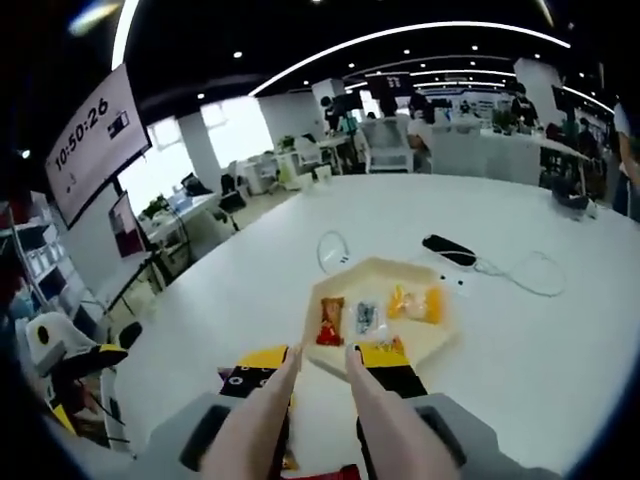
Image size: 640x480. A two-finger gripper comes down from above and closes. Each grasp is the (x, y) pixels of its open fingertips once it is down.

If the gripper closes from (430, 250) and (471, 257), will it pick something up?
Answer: No

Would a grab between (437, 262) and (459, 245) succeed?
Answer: Yes

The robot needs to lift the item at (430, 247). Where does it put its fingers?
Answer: [[440, 265], [459, 243]]

